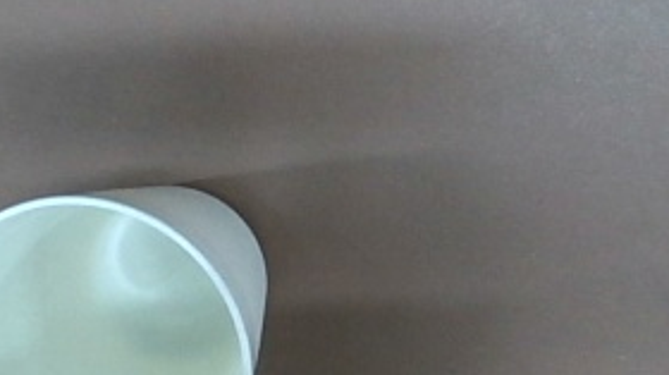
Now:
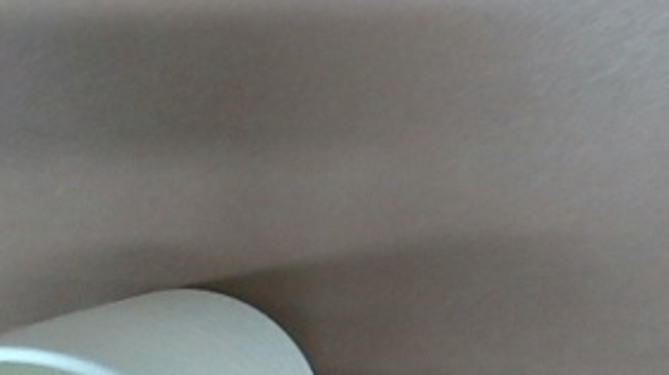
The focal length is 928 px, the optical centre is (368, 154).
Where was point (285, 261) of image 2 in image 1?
[271, 168]
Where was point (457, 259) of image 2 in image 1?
[392, 164]
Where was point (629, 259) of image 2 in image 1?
[513, 162]
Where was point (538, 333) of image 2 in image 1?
[451, 216]
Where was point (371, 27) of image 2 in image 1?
[329, 1]
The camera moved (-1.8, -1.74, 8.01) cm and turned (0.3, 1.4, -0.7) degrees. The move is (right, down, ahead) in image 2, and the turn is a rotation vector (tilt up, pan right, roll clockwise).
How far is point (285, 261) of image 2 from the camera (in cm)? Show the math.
Same point in image 1: (271, 168)
Lens distortion: small
Without the rotation = (271, 168) rotated by (-0.3, -1.4, 0.7) degrees = (248, 172)
Disparity in y = 172 - 261 = -89 px
Pixels from centre = 172 - 154 = 18 px
Depth = (focal length × move down - pixels from centre × move ahead) / disparity = (928 × (-1.74) - 18 × 8.01) / (-89) = (-1614.72 - 144.18) / (-89) = -1758.9 / (-89) = 19.8 cm
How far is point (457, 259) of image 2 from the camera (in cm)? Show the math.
Same point in image 1: (392, 164)
Lens distortion: small
Without the rotation = (392, 164) rotated by (-0.3, -1.4, 0.7) degrees = (369, 169)
Disparity in y = 169 - 259 = -90 px
Pixels from centre = 169 - 154 = 15 px
Depth = (focal length × move down - pixels from centre × move ahead) / disparity = (928 × (-1.74) - 15 × 8.01) / (-90) = (-1614.72 - 120.15) / (-90) = -1734.87 / (-90) = 19.3 cm
